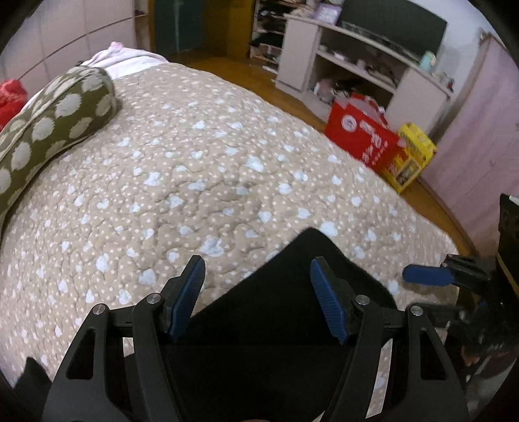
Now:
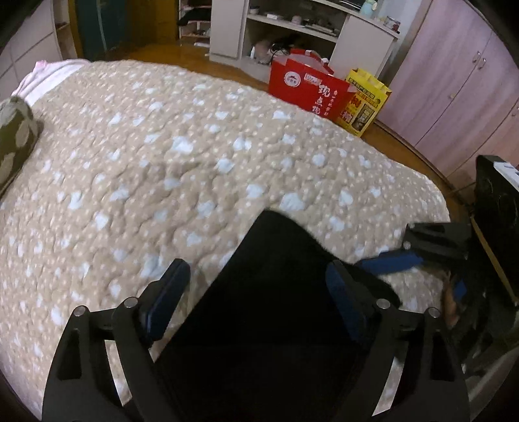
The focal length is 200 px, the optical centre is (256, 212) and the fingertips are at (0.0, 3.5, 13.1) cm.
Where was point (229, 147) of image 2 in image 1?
[290, 175]
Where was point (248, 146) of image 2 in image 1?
[305, 178]
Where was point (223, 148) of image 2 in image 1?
[285, 175]
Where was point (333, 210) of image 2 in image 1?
[359, 242]
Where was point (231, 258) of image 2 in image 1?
[275, 256]
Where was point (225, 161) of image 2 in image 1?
[286, 185]
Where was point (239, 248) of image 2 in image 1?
[284, 249]
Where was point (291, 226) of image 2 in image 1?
[325, 244]
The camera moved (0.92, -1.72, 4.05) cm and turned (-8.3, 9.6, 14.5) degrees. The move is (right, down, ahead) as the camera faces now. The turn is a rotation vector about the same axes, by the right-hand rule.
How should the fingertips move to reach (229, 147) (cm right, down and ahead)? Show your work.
Same point in image 1: (290, 175)
Lens distortion: too large to triangulate
Depth ≈ 15.0 cm
Right of the camera ≈ -2.2 cm
Down from the camera ≈ -5.1 cm
Offset = (right, down, depth) - fingertips = (-2.2, -5.1, 15.0) - (0.0, 3.5, 13.1) = (-2.2, -8.6, 1.9) cm
Between the fingers? no
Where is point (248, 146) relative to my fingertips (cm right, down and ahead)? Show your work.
Same point in image 1: (305, 178)
Lens distortion: too large to triangulate
Depth ≈ 15.4 cm
Right of the camera ≈ -0.6 cm
Down from the camera ≈ -5.3 cm
Offset = (right, down, depth) - fingertips = (-0.6, -5.3, 15.4) - (0.0, 3.5, 13.1) = (-0.6, -8.8, 2.3) cm
Between the fingers? no
